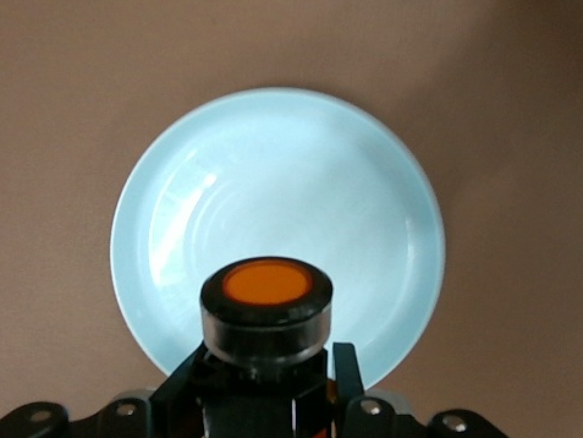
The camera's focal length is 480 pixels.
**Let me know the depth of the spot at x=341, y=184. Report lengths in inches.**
10.5in

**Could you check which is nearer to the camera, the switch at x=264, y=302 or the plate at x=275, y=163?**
The switch

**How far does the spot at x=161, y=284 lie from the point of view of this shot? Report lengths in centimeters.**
27.9cm

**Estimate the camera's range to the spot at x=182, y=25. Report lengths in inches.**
10.3in

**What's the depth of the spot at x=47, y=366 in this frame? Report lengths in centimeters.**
29.9cm

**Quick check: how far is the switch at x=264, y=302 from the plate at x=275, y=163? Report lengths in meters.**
0.149m

